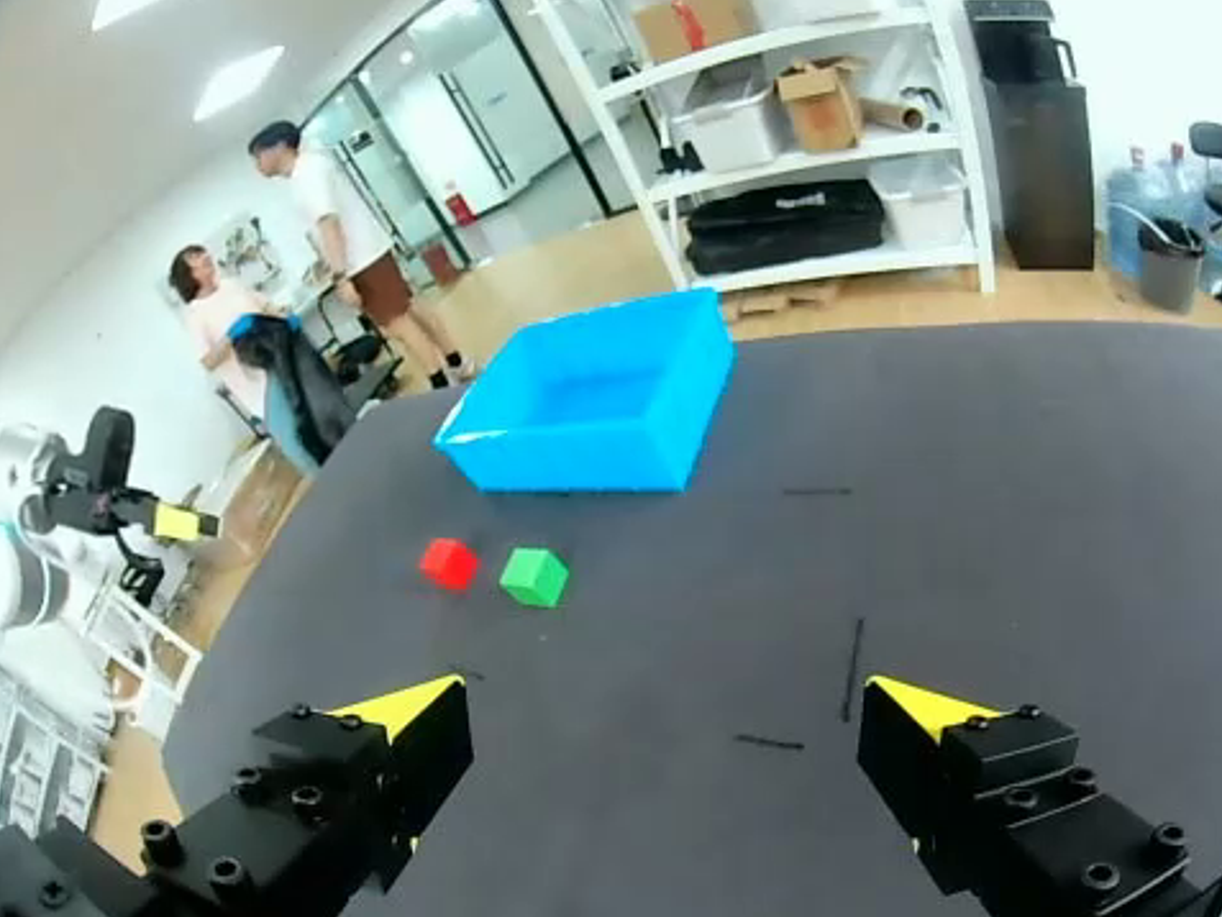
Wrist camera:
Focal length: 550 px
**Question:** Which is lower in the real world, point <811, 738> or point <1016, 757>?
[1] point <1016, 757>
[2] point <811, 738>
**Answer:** [2] point <811, 738>

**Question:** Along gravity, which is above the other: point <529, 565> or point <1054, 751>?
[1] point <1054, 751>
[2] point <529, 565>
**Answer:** [1] point <1054, 751>

